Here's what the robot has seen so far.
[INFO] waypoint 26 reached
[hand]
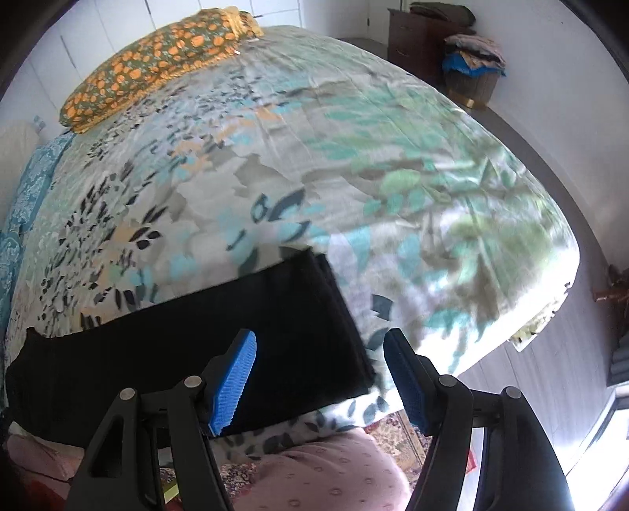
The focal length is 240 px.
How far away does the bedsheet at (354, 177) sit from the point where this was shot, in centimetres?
28.3
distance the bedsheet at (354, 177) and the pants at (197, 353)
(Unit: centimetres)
26.6
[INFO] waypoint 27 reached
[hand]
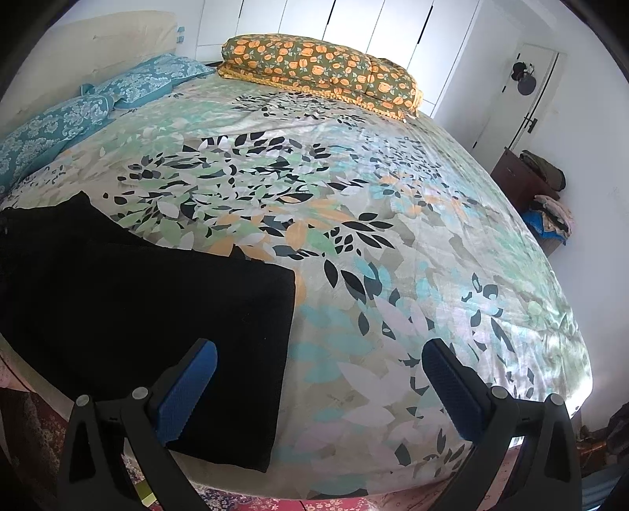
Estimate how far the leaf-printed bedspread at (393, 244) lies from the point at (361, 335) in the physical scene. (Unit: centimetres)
15.9
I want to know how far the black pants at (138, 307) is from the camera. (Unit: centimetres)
17.8
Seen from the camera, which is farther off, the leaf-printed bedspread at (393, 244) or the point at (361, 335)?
leaf-printed bedspread at (393, 244)
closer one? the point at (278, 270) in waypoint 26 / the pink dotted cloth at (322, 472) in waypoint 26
pink dotted cloth at (322, 472) in waypoint 26
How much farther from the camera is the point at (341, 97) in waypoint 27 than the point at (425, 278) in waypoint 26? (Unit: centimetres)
63.3
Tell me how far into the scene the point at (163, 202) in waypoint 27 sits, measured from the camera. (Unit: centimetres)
29.0
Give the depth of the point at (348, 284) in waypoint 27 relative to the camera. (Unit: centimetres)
26.7
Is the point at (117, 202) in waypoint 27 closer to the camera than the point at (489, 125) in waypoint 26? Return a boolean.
true
